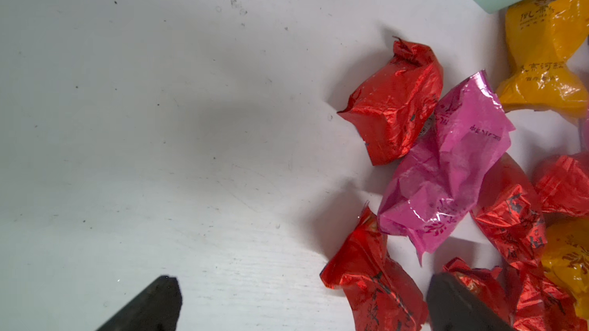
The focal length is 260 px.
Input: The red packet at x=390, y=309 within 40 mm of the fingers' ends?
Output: no
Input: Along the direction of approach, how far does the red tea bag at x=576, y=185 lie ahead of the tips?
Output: About 11.1 cm.
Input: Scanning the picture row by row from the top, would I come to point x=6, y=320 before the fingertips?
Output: No.
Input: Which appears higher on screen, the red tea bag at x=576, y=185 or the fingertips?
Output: The red tea bag at x=576, y=185 is higher in the frame.
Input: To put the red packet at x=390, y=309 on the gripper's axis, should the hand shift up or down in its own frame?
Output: Go down.
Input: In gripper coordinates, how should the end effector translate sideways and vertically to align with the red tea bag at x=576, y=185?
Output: Move 21.7 cm right and 4.0 cm down.
